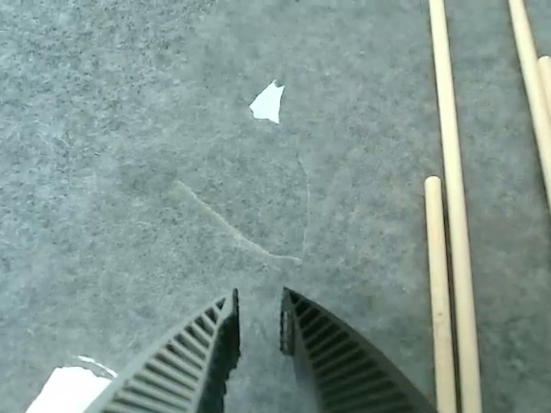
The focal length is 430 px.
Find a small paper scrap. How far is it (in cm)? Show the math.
Position in the image: (267, 100)
Opposite edges: (254, 99), (280, 102)
Apparent size = sqrt((280 - 254)^2 + (102 - 99)^2) = 26 px
Physical size: about 1.1 cm
Distance from the camera = focal length * physical size / apparent size = 430 * 1.1 / 26 = 18.2 cm
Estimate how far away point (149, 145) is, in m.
0.175
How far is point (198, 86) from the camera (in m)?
0.182
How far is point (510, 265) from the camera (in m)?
0.157
